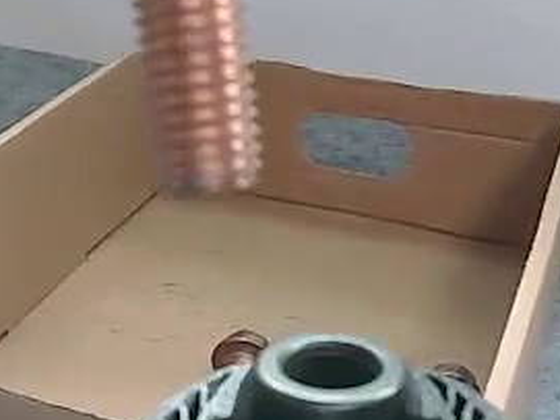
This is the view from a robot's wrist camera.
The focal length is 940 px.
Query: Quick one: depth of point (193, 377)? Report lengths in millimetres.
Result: 328 mm
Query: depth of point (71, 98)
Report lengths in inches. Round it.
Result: 14 in
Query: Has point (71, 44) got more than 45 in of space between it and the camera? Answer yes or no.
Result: no
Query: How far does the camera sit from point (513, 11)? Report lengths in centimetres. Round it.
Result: 43 cm
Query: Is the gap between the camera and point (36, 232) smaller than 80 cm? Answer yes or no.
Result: yes
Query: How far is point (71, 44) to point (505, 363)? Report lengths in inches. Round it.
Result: 16 in
